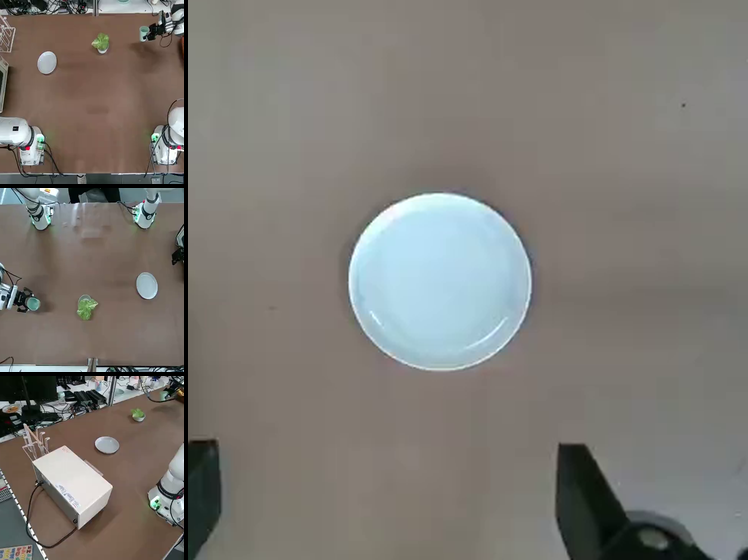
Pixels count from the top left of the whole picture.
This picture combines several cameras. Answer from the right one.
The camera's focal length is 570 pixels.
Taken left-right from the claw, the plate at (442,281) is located 0.022 meters right.
